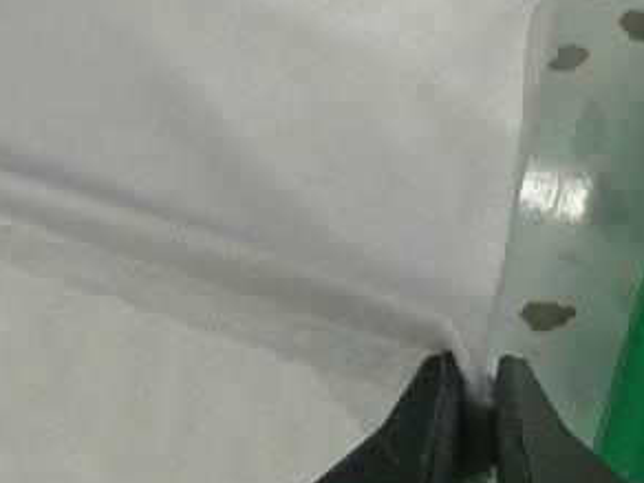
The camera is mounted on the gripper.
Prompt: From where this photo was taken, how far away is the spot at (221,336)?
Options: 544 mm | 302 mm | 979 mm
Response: 302 mm

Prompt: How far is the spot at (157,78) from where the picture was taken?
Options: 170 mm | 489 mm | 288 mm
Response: 288 mm

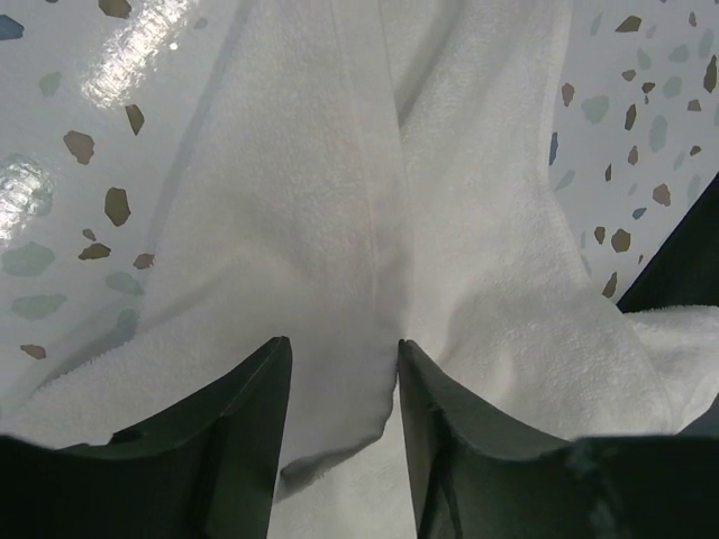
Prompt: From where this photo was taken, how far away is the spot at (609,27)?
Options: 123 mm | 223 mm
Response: 223 mm

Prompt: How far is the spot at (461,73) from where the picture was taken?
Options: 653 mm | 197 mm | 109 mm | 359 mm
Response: 197 mm

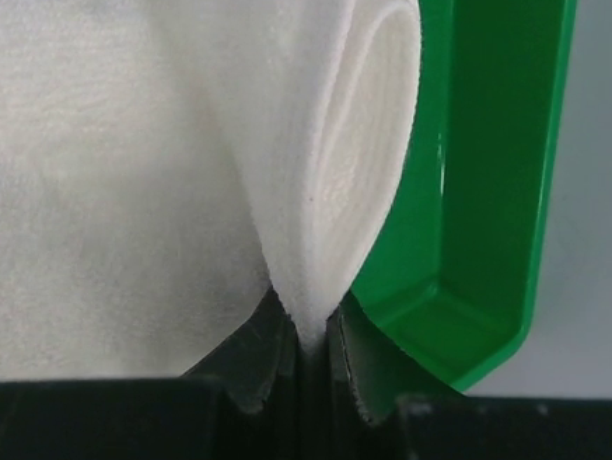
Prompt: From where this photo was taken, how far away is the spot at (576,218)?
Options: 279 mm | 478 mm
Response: 279 mm

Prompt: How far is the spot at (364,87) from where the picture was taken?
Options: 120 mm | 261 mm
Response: 120 mm

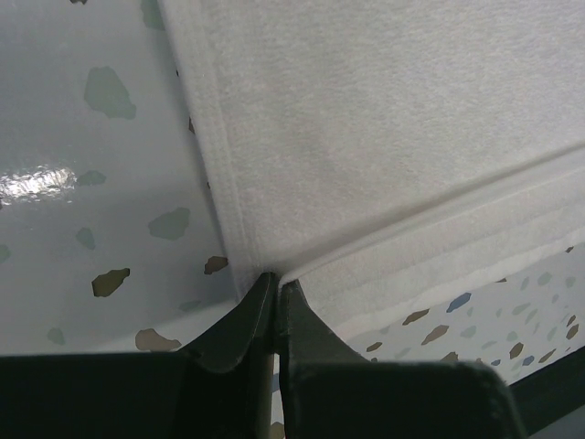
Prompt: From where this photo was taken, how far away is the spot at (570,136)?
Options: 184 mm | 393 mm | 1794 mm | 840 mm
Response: 184 mm

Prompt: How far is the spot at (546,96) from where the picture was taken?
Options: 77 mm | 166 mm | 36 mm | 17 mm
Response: 166 mm

